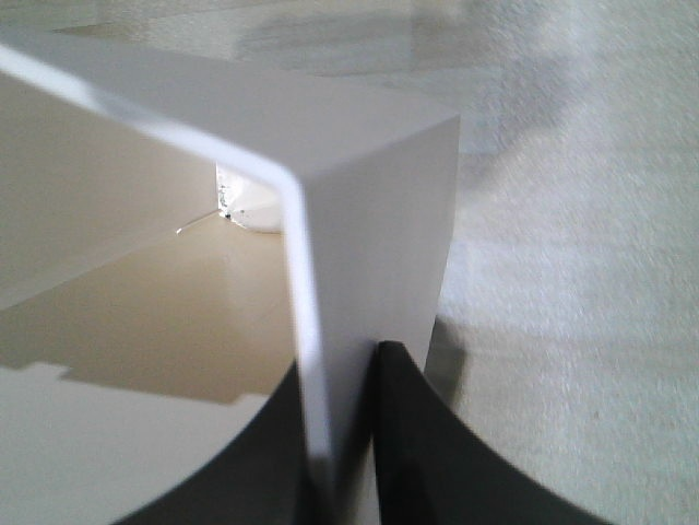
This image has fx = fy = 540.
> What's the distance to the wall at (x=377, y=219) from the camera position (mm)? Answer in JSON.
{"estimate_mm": 104}
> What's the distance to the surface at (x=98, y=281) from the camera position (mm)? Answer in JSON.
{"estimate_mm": 424}
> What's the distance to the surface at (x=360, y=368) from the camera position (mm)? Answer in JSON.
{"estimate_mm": 105}
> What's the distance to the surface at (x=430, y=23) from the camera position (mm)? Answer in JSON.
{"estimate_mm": 718}
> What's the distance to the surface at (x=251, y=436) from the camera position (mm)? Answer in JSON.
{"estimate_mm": 80}
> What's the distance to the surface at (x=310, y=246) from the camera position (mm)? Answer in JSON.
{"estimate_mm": 115}
